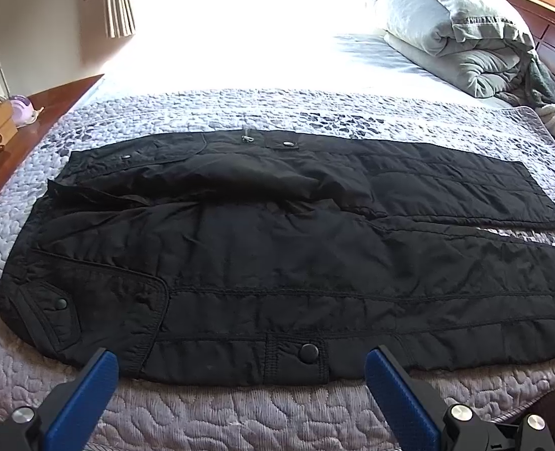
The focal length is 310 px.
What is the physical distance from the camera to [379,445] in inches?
8.52

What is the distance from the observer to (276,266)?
1.036ft

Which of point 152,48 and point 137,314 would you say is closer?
point 137,314

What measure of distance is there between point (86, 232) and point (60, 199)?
9.7 centimetres

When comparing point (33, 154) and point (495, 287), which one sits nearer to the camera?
point (495, 287)

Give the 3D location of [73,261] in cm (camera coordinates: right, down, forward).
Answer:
(-23.4, 3.7, 29.7)

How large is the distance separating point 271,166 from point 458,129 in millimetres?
555

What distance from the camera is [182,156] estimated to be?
409 millimetres

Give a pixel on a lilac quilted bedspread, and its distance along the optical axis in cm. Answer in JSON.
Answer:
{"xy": [192, 411], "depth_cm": 22.4}

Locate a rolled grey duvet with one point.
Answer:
(453, 34)

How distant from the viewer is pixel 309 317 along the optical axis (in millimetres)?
284

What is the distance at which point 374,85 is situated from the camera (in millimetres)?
819

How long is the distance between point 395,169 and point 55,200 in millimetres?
521

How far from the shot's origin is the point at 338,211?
383mm

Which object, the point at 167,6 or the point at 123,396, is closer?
the point at 123,396

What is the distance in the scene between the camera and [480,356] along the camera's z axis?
0.866 feet

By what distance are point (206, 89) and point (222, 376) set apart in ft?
2.328

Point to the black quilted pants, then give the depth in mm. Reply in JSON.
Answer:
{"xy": [292, 260], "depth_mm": 323}

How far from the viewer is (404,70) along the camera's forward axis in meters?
0.971

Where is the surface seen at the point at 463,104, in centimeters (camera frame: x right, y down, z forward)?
(59.2, -39.3, 79.1)
